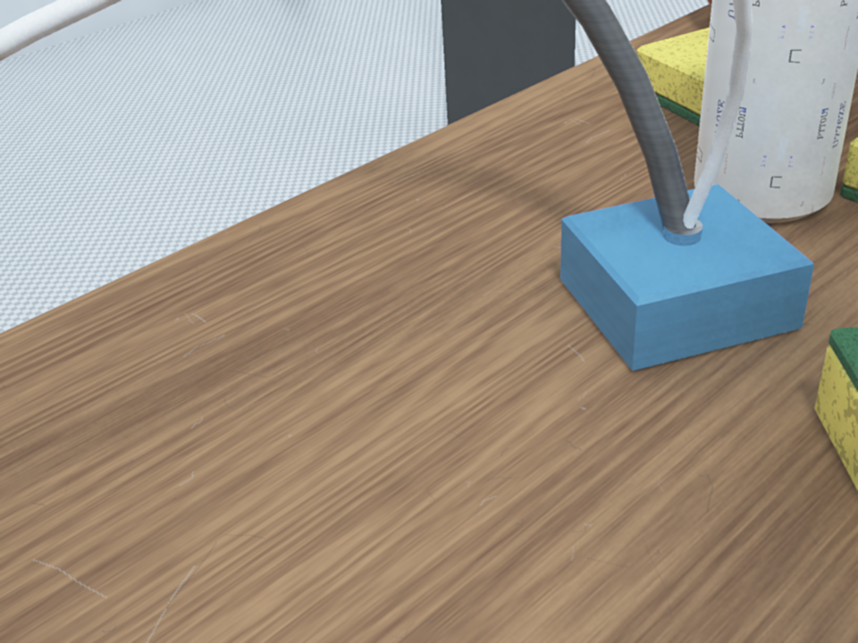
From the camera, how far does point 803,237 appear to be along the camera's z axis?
1.516 feet

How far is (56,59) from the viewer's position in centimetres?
329.3

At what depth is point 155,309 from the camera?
17.59 inches

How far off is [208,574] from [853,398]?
0.705ft

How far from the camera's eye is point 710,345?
0.393 m

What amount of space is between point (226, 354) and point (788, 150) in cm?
25.9

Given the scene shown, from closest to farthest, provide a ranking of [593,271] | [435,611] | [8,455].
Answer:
[435,611], [8,455], [593,271]

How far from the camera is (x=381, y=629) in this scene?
300 mm

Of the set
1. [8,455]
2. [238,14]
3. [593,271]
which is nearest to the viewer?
[8,455]

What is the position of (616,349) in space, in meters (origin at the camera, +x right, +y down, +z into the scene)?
(0.074, 0.011, 0.399)

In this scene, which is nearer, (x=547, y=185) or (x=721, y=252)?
(x=721, y=252)

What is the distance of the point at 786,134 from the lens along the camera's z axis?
1.450 feet

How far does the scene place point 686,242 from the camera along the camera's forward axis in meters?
0.398

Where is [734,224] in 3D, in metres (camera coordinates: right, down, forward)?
(0.123, -0.039, 0.410)

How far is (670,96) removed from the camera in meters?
0.575

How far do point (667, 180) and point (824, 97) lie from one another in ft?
0.309

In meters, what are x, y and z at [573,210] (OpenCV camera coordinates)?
(0.071, -0.054, 0.496)

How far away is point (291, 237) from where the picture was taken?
49.0 cm

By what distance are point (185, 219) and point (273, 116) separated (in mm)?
575

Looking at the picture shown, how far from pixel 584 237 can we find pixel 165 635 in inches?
8.60

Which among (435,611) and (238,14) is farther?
(238,14)

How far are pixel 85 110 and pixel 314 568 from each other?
9.402ft

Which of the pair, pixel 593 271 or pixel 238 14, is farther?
pixel 238 14
